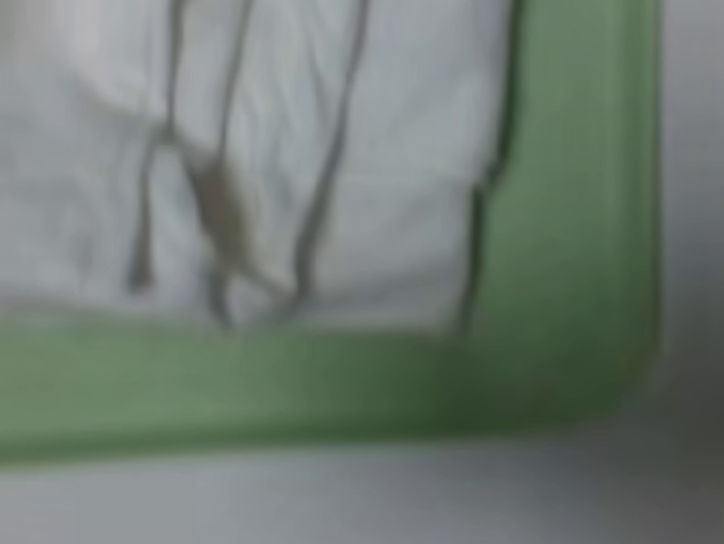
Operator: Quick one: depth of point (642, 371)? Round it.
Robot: Approximately 13 inches.
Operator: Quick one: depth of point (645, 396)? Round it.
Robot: Approximately 13 inches.
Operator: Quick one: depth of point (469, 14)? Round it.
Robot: Approximately 11 inches.
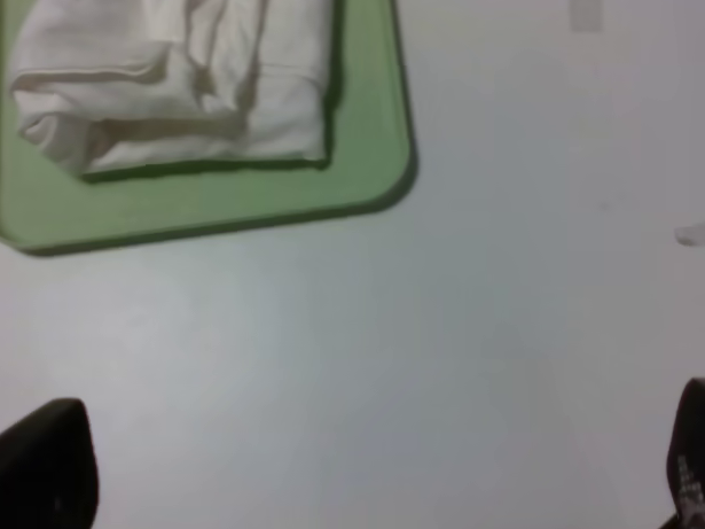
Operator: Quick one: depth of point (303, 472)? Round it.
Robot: Approximately 15 inches.
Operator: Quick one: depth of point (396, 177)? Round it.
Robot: Approximately 16 inches.
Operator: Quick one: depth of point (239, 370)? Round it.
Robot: Approximately 16 inches.
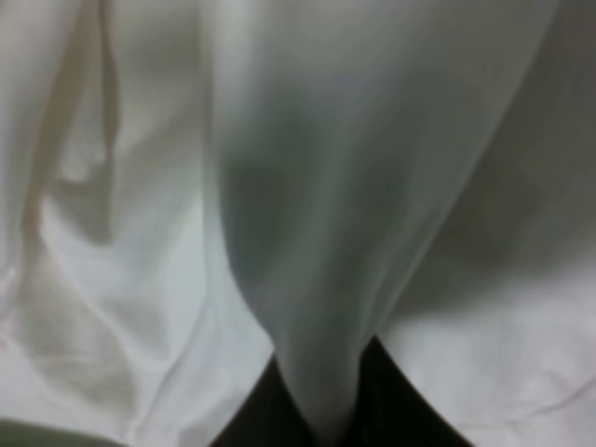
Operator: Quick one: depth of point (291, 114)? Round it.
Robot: Approximately 5 inches.
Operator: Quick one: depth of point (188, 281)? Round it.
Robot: Approximately 6 inches.
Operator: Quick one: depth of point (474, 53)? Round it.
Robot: Approximately 4 inches.
